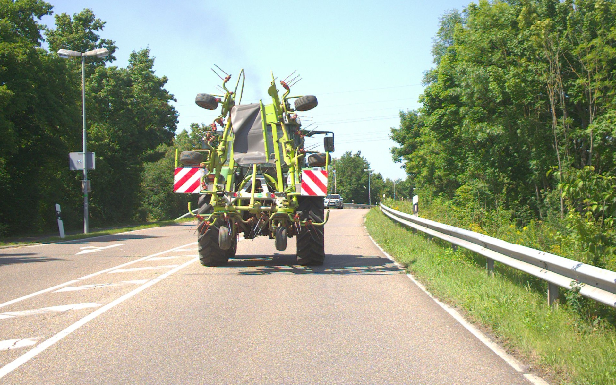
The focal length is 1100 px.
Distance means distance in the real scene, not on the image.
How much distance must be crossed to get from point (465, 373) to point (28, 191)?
38538mm

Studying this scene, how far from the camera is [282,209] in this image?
1800 cm

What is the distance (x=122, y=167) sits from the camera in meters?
56.3

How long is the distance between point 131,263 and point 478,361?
12.3 meters

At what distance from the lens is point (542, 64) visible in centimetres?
3623

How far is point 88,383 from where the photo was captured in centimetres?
831

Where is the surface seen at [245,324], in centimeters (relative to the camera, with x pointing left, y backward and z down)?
(64, -1165, 143)

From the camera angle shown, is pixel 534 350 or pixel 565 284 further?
pixel 565 284

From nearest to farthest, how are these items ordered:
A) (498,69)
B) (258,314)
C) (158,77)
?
(258,314) → (498,69) → (158,77)

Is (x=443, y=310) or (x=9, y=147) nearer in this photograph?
(x=443, y=310)

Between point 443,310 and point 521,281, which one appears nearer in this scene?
point 443,310

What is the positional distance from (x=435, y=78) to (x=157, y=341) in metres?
37.7

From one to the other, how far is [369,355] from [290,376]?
1241mm

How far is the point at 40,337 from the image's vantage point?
10772mm

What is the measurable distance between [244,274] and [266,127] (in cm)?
253

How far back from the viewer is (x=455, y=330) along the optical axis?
11.2 metres

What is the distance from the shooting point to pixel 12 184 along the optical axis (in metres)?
44.1

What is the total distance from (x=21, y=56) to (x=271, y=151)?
24.6 m

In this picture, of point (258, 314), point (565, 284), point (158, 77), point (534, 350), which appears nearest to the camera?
point (534, 350)

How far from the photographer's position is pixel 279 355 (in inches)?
376

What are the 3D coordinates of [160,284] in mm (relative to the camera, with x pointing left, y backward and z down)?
(2171, -16371, 1423)

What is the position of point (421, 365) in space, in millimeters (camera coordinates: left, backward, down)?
(-945, -8983, 1439)

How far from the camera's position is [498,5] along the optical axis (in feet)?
128
